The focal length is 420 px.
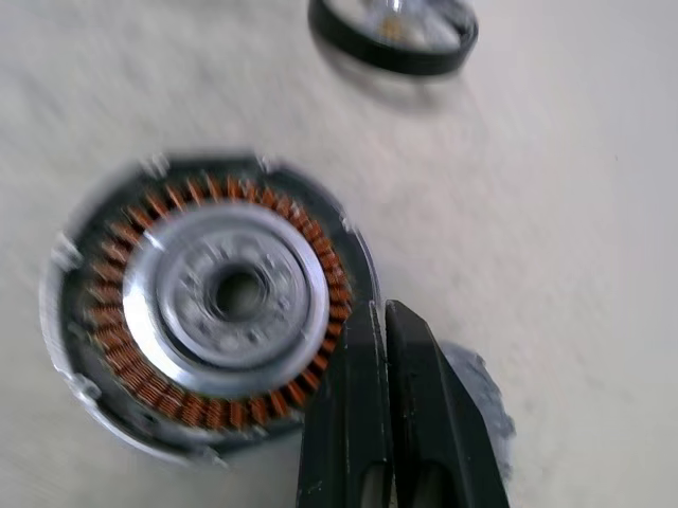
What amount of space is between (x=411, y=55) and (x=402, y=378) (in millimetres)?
152

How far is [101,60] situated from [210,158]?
63 mm

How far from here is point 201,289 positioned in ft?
0.381

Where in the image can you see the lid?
[477,397]

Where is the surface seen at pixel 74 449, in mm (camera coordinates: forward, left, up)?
(105, 66, -50)

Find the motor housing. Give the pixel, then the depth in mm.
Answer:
(207, 307), 115 mm

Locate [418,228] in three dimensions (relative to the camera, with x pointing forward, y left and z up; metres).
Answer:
(0.176, -0.036, 0.010)

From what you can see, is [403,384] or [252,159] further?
[252,159]

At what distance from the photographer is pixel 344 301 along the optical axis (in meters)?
0.130

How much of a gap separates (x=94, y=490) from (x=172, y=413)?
27mm

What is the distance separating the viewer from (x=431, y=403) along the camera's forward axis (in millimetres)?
65

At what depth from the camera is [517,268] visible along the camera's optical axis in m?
0.192

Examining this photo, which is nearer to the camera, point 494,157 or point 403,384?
point 403,384

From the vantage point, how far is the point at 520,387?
16.9 cm

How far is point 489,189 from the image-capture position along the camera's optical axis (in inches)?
8.10

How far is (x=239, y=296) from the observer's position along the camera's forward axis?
0.124 metres

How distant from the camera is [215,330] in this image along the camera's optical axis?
11.3 centimetres

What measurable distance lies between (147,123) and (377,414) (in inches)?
5.22

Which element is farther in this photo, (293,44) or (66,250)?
(293,44)
